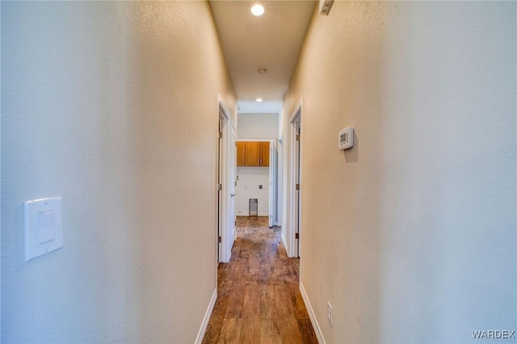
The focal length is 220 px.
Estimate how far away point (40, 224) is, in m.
0.462
